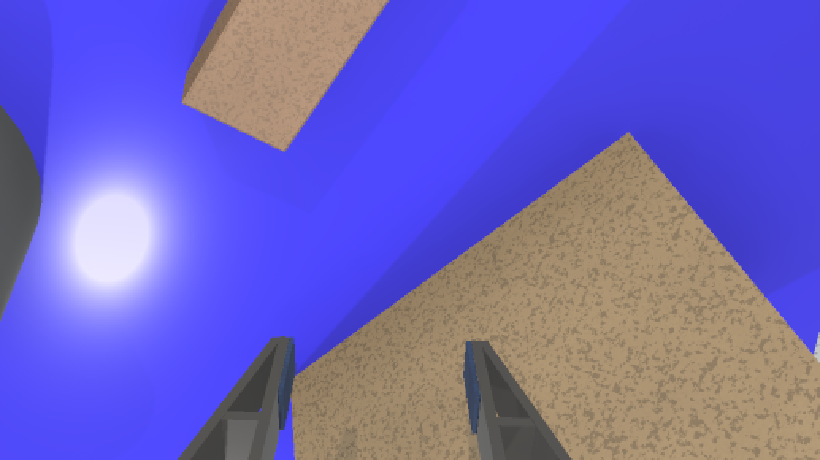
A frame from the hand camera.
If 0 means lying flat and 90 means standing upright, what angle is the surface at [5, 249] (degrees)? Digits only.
90
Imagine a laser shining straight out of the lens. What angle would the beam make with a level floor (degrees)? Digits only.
50
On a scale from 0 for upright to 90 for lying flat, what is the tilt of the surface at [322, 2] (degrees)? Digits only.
90
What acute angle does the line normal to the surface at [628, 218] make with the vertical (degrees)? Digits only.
90
